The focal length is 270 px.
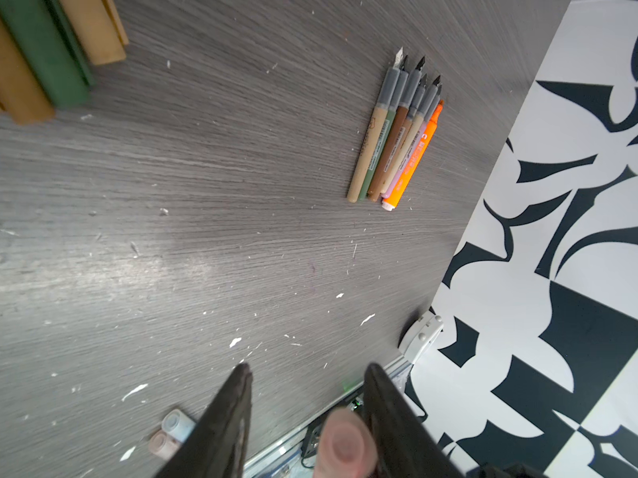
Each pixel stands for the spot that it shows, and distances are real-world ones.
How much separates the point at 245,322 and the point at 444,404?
2.222 feet

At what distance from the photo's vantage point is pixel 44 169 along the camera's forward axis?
109 millimetres

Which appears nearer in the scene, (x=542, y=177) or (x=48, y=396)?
(x=48, y=396)

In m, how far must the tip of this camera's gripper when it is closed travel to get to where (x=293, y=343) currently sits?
0.217

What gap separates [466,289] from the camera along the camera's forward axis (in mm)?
652

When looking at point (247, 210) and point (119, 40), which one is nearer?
point (119, 40)

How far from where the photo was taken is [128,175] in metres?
0.130

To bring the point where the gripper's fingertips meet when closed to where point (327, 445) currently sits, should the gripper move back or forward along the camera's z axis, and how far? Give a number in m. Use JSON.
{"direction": "back", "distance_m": 0.017}

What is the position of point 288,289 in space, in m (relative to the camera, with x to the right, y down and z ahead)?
(-0.030, 0.045, 0.257)

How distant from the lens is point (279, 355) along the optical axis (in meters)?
0.294

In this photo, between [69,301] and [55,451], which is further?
[55,451]

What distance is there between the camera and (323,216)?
249 mm

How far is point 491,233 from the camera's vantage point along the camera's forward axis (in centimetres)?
61.0

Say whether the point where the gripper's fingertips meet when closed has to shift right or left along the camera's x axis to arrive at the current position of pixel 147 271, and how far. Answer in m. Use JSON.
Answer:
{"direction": "left", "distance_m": 0.098}

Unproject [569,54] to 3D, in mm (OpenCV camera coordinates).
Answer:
(466, -323, 509)

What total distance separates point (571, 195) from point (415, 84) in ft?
1.563

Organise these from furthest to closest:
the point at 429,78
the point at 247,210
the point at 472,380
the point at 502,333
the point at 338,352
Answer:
the point at 472,380
the point at 502,333
the point at 338,352
the point at 429,78
the point at 247,210

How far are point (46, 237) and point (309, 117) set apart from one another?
164 mm

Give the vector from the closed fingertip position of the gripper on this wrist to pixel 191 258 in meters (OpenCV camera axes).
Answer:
(-0.079, -0.035, 0.078)

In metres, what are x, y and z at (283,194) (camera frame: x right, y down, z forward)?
(-0.028, -0.033, 0.206)

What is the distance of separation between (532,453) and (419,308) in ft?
1.142

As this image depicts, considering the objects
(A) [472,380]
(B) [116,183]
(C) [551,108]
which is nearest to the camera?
(B) [116,183]

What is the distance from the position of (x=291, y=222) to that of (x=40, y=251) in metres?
0.151

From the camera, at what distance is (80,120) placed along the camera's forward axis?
0.360 feet

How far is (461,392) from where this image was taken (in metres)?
0.670

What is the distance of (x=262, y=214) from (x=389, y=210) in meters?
0.160

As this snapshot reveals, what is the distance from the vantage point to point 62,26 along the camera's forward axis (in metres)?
0.091
